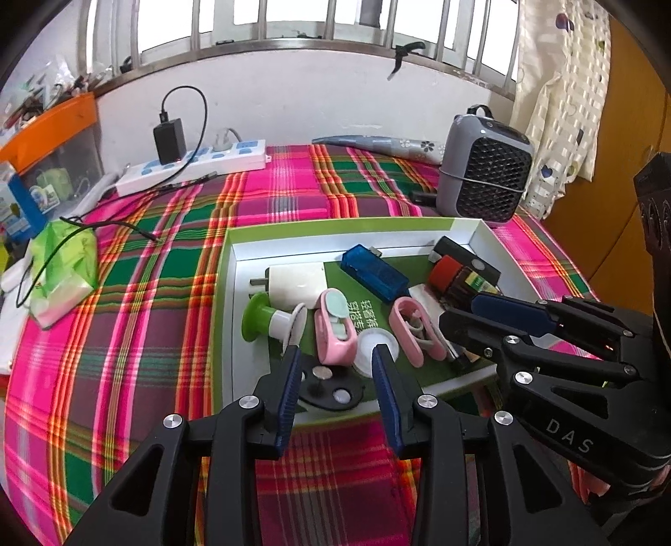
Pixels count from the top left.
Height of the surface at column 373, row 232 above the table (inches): 0.9
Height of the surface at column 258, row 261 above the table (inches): 0.0
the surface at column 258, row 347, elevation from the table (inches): 0.0
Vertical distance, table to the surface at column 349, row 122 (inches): 0.7
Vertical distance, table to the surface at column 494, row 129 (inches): 4.9
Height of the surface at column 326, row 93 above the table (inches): 3.4
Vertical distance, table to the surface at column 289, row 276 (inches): 0.9
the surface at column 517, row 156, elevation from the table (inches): 4.2
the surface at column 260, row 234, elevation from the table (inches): 1.1
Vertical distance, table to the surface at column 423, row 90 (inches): 4.9
